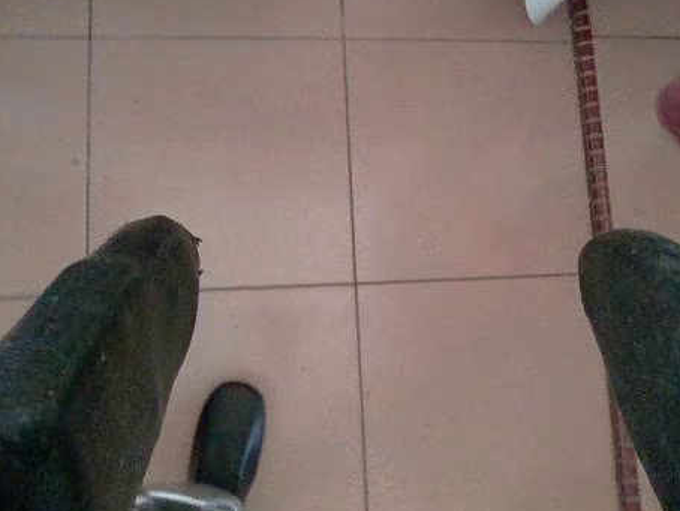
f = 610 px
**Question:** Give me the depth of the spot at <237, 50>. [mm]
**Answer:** approx. 703 mm

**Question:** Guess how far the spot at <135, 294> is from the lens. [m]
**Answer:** approx. 0.074 m

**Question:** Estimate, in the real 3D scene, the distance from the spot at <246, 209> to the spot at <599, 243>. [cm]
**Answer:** approx. 61.5 cm

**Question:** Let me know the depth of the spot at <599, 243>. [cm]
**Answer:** approx. 9.5 cm

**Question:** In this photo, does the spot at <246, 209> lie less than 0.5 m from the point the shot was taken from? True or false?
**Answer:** false

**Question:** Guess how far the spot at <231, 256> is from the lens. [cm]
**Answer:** approx. 68.2 cm

